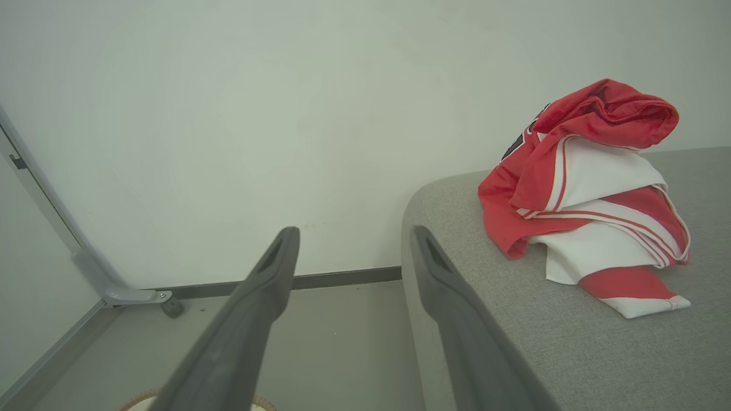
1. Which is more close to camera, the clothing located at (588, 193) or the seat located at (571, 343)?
the seat
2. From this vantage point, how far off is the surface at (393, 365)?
~61.1 cm
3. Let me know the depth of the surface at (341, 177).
~66.2 cm
